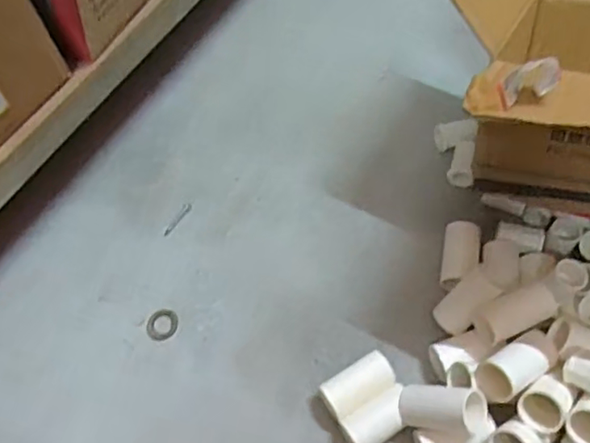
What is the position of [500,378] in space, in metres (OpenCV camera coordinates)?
(0.137, 0.104, 0.389)

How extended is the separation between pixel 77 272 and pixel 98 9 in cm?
21.7

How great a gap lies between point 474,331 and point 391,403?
0.284 ft

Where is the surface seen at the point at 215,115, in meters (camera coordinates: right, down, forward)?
(-0.081, -0.108, 0.595)

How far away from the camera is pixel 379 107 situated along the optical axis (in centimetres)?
57.1

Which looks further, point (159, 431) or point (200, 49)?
point (200, 49)

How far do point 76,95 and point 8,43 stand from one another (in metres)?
0.08

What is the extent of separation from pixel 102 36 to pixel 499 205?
1.189 ft

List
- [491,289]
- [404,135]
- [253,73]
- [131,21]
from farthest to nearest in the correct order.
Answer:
[253,73] > [404,135] > [131,21] > [491,289]

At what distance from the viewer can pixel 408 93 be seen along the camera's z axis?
1.865ft

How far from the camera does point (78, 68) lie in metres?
0.47

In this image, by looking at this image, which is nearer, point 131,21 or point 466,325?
point 466,325

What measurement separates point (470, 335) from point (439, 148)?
0.18m

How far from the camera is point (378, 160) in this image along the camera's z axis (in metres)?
0.55

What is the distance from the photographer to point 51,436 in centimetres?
44.1

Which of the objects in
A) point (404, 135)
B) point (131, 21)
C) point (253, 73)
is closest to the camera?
point (131, 21)

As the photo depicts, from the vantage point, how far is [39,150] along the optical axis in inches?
18.98

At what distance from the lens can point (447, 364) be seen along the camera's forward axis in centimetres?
43.0

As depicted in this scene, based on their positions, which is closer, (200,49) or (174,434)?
(174,434)

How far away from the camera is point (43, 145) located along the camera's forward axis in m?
0.48

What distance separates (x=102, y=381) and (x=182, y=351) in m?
0.07

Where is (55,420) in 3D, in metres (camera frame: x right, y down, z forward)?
(-0.183, 0.152, 0.448)

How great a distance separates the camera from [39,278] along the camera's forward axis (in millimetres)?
501
